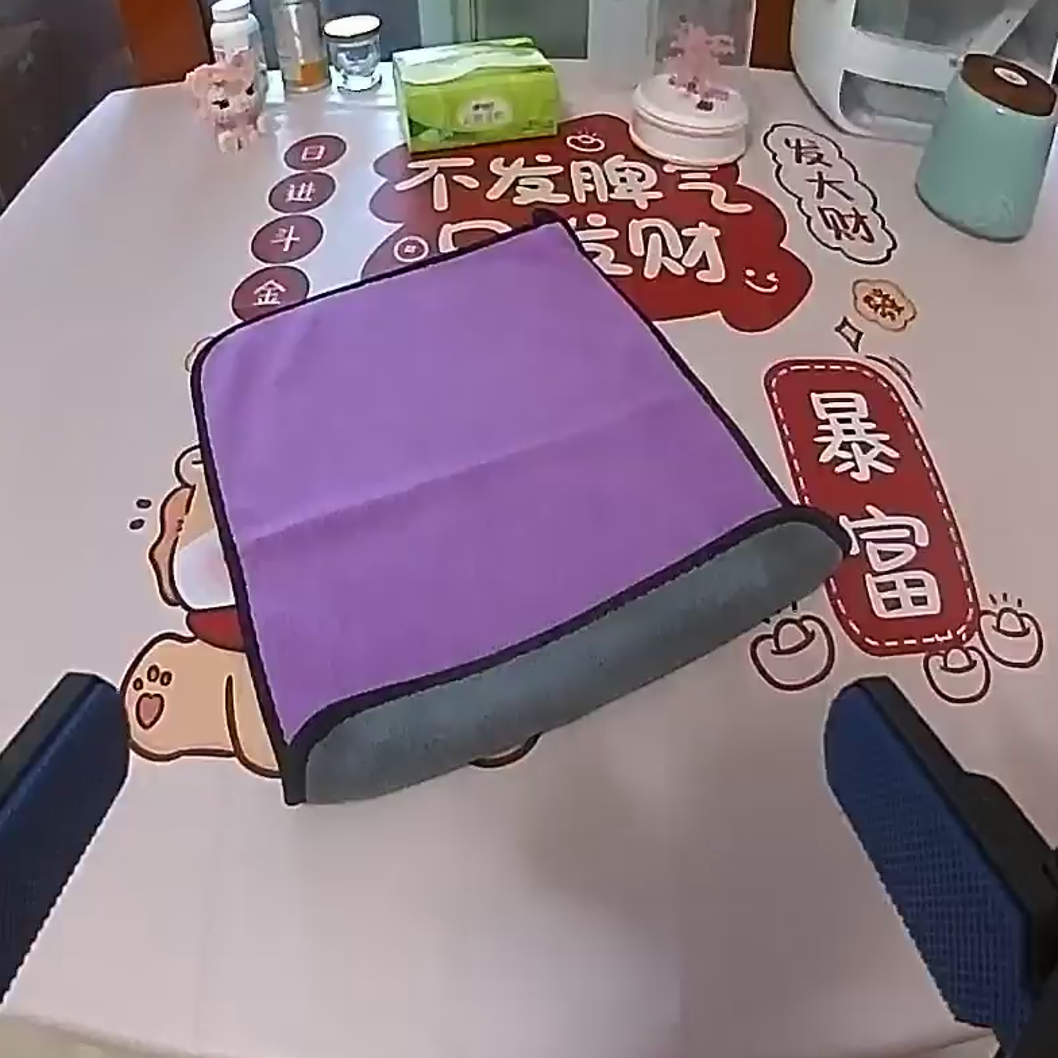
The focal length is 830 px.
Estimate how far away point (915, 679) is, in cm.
36.1
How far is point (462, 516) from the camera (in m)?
0.434
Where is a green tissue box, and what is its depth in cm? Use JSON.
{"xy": [460, 96], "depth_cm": 65.4}
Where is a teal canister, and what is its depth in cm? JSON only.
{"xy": [985, 157], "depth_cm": 54.9}
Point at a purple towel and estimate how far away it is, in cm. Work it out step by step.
Position in the image: (460, 462)
Endpoints: (233, 583), (726, 419)
Size in pixels = sqrt((726 - 233)^2 + (583 - 419)^2) = 520 px
Actual size: about 28.9 cm
Depth = focal length * actual size / size in pixels = 830 * 28.9 / 520 = 46.1 cm
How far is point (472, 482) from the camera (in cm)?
44.8
